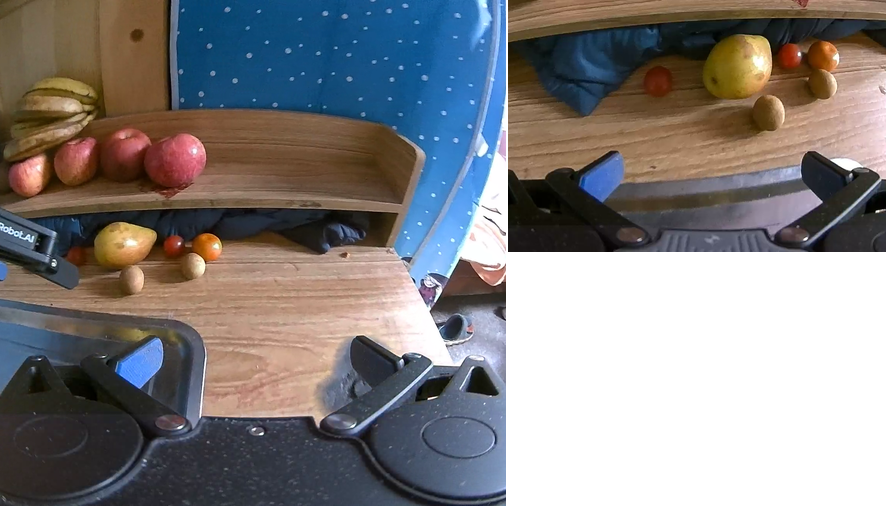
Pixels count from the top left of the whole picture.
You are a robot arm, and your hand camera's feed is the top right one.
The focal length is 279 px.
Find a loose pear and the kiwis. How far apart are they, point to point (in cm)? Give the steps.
Loose pear: pixel (737, 66), depth ≈ 20.4 cm
Kiwis: pixel (768, 111), depth ≈ 22.0 cm
Offset in the image plane ≈ 4.4 cm
Depth offset = 22.0 - 20.4 = 1.6 cm
Distance = sqrt(offset in the image plane^2 + depth offset^2) = sqrt(4.4^2 + 1.6^2) = 4.7 cm
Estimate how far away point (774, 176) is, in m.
0.20
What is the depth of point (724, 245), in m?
0.05
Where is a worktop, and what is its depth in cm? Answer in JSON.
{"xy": [521, 126], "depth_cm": 19.9}
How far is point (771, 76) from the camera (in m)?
0.26
